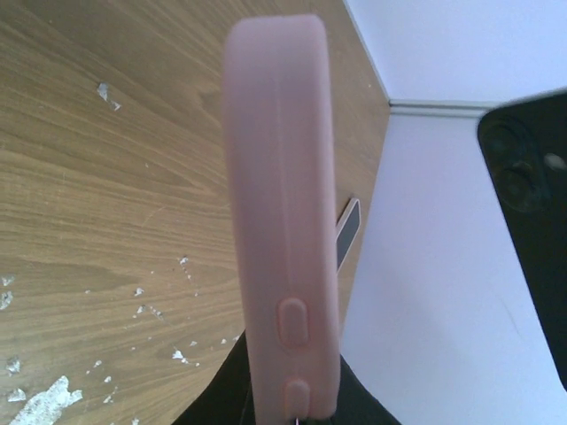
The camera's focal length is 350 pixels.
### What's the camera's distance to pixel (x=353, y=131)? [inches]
Approximately 23.0 in

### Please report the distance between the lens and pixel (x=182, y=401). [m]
Approximately 0.317 m

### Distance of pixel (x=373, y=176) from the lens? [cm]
Approximately 73.9 cm

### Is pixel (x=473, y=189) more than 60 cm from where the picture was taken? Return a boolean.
True

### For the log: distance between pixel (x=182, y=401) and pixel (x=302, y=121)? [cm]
Approximately 34.2 cm

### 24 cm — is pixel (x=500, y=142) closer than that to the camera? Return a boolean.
True

